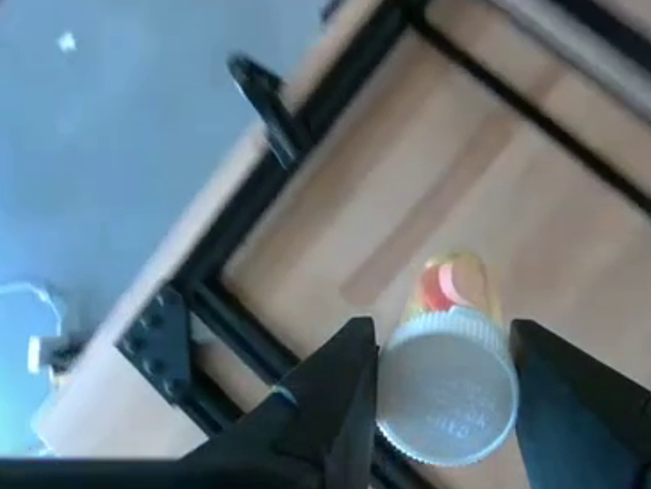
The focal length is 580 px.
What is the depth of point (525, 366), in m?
0.092
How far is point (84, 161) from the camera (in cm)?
136.5
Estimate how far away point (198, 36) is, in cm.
129.7
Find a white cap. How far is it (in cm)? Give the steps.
Pixel: (450, 382)
Endpoints: (448, 311), (448, 464)
Apparent size = 464 − 311 = 153 px
Actual size ≈ 2.5 cm
Distance from the camera = focal length × actual size ÷ apparent size = 580 × 2.5 ÷ 153 = 9.5 cm
